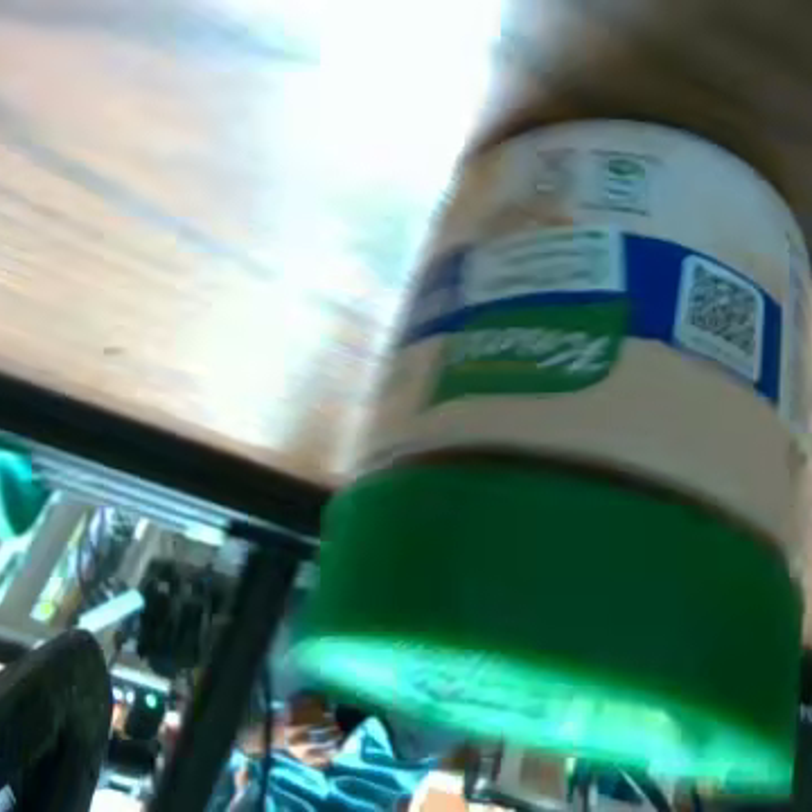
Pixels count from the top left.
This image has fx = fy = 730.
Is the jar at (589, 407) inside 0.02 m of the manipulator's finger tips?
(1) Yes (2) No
2
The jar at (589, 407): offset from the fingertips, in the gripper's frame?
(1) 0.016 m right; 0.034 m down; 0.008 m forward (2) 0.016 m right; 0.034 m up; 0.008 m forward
2
